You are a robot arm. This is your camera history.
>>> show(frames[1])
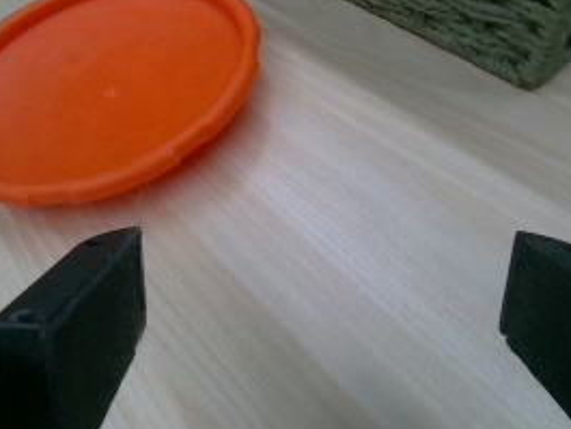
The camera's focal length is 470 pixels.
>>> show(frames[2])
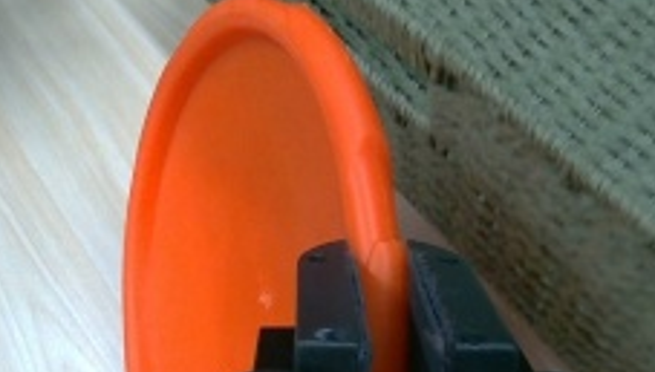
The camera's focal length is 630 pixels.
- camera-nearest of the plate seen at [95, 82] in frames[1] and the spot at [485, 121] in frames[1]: the spot at [485, 121] in frames[1]
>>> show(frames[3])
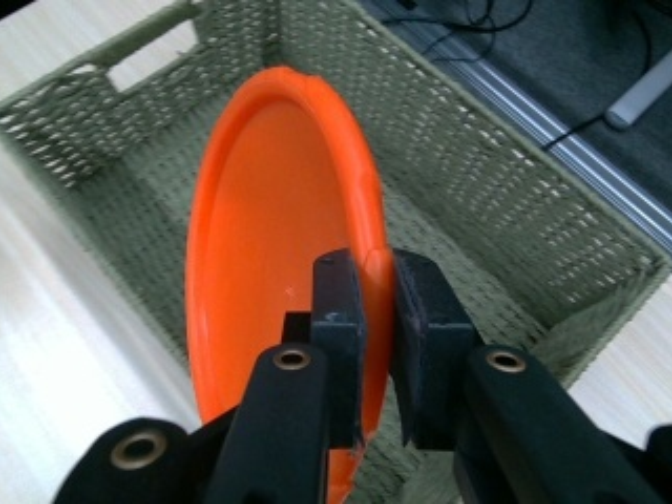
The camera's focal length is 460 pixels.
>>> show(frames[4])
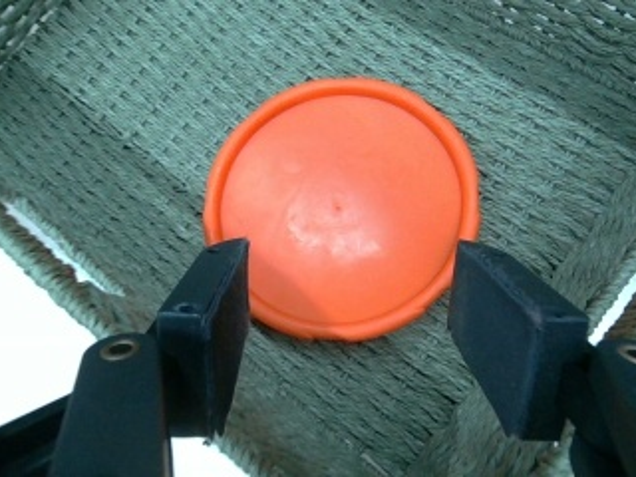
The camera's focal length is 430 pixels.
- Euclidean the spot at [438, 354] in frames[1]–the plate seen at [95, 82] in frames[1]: 19.6 centimeters
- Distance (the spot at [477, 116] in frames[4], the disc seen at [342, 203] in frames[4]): 9.9 centimeters
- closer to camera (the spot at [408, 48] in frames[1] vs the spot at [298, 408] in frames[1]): the spot at [298, 408] in frames[1]
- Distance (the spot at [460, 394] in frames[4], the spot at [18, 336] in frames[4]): 26.7 centimeters
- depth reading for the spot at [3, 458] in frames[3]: 33.7 centimeters
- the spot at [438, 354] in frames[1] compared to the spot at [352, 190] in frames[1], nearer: the spot at [438, 354] in frames[1]
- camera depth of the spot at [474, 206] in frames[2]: 24.5 centimeters
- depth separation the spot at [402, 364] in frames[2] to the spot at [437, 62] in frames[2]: 11.3 centimeters
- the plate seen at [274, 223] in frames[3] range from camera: 19.9 centimeters
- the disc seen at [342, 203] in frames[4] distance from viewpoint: 23.8 centimeters
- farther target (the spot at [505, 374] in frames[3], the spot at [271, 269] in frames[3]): the spot at [271, 269] in frames[3]
